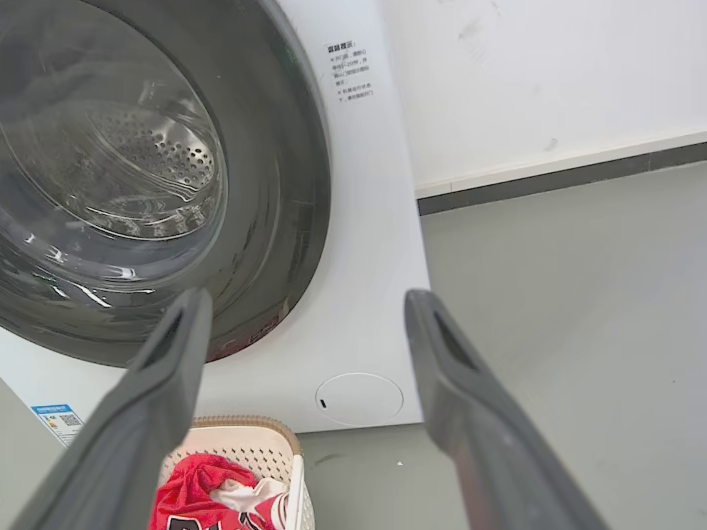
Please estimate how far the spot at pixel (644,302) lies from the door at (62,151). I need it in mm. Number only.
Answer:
852
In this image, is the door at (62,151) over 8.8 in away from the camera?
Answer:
Yep.
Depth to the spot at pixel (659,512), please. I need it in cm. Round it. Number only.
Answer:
56
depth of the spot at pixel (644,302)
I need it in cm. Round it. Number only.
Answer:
82
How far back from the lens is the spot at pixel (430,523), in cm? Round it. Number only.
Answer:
60
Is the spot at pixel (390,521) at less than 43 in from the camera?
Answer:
Yep.
